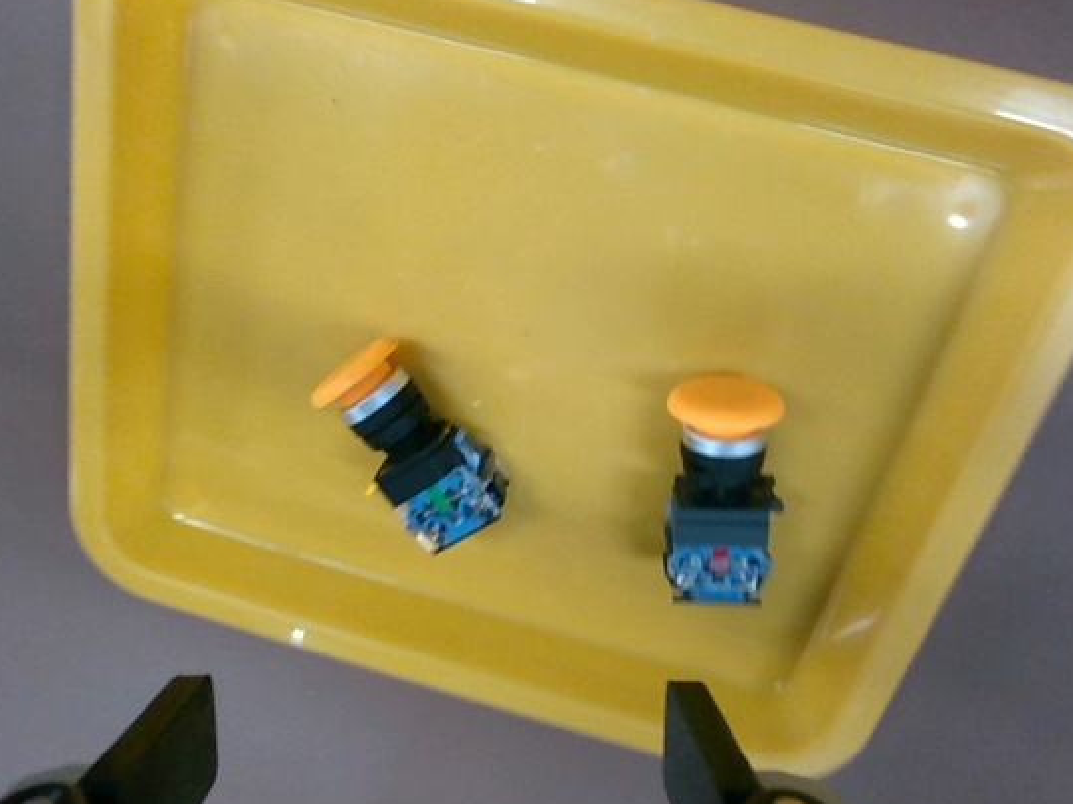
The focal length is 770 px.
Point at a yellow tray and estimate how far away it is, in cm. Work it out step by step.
Location: (596, 189)
Edges: (74, 237), (1019, 454)
Span in pixels = sqrt((1019 - 74)^2 + (454 - 237)^2) = 970 px
Real span ≈ 33.1 cm
Distance from the camera = focal length * real span / span in pixels = 770 * 33.1 / 970 = 26.3 cm
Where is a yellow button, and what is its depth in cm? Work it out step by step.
Location: (723, 406)
Edges: (668, 407), (784, 407)
Span in pixels = 784 - 668 = 116 px
Real span ≈ 3.9 cm
Distance from the camera = focal length * real span / span in pixels = 770 * 3.9 / 116 = 25.9 cm
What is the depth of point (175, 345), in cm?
31.4
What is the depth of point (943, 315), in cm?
25.9
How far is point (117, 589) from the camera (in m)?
0.366
